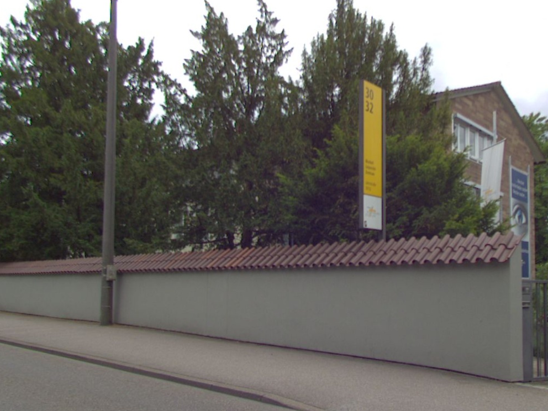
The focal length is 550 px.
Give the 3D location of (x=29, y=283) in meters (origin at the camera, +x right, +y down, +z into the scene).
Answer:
(-8.62, 2.71, 20.09)

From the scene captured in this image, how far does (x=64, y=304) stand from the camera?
1802 cm

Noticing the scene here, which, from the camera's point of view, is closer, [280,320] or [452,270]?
[452,270]

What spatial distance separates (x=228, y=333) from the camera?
11938 mm

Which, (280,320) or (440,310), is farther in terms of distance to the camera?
(280,320)

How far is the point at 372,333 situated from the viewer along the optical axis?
30.2ft

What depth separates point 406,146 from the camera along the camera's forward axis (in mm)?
11437

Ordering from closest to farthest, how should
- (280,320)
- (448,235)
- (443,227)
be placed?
1. (448,235)
2. (443,227)
3. (280,320)

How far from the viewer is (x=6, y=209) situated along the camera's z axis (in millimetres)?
24192

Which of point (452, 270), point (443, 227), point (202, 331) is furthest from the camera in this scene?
point (202, 331)

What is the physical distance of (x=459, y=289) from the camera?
8.14 m

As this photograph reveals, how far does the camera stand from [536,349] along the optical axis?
8.07 m

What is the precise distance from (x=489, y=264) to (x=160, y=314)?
871cm

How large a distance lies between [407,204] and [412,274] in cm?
203

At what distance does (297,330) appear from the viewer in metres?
10.5

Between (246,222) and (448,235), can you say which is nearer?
(448,235)

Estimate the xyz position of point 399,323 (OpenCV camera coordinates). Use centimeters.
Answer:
(207, 190, 883)

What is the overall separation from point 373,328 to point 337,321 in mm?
784

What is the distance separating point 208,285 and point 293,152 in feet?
11.6

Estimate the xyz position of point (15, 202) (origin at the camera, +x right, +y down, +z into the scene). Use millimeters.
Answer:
(-10760, -82, 24083)

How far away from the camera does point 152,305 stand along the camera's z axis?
1425 cm

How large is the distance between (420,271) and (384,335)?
1.25m

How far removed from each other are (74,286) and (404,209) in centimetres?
1108
